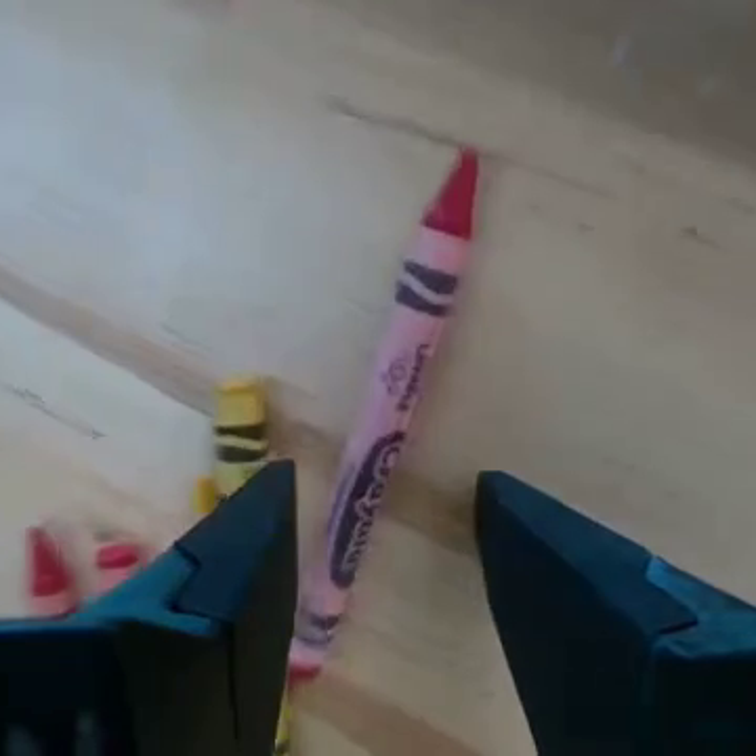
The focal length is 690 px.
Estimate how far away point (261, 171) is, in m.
0.117
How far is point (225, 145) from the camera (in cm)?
11.8
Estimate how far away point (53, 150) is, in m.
0.129
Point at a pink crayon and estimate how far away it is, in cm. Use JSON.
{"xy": [433, 265], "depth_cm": 10.6}
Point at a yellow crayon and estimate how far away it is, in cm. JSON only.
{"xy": [240, 397], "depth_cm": 12.0}
